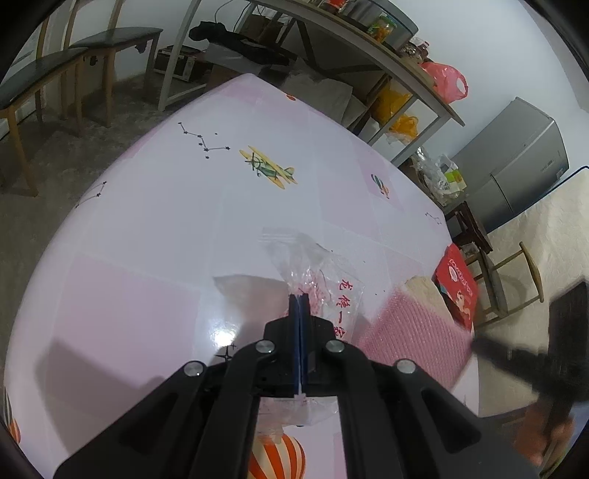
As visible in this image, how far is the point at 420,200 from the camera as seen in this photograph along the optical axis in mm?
468

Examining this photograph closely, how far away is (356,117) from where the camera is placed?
3.973 ft

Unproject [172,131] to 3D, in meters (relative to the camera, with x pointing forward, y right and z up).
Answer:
(0.199, -0.134, 0.129)

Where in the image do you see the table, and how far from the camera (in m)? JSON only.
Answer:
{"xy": [147, 258], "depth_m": 0.132}

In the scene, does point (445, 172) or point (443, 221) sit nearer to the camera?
point (443, 221)

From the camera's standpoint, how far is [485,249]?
1.152 metres

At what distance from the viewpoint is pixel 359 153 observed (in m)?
0.409

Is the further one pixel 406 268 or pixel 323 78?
pixel 323 78

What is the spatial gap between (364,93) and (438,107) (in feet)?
3.169

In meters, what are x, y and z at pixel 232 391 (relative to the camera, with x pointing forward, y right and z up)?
(0.057, -0.019, -0.043)

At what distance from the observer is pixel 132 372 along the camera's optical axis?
9.3 centimetres

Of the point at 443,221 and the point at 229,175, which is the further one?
the point at 443,221

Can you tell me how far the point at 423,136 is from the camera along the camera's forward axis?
703mm

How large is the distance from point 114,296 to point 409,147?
0.974 metres

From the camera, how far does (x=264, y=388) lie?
0.221 ft

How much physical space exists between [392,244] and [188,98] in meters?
1.346

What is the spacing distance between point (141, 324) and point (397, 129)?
1863 millimetres

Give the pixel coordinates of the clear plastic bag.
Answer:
(317,273)

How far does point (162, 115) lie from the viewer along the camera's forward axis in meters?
0.854
